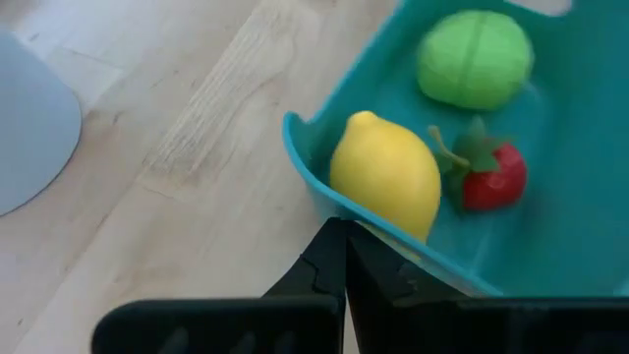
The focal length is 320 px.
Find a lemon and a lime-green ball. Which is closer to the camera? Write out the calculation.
Lemon: pixel (383, 163), depth: about 11.5 cm
Lime-green ball: pixel (475, 63), depth: about 14.7 cm
Comparison: 11.5 < 14.7
Closer: lemon
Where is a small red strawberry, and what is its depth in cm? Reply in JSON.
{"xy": [482, 167], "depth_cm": 13.8}
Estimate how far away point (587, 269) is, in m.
0.106
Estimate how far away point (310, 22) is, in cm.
20.7
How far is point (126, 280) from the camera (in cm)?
13.9
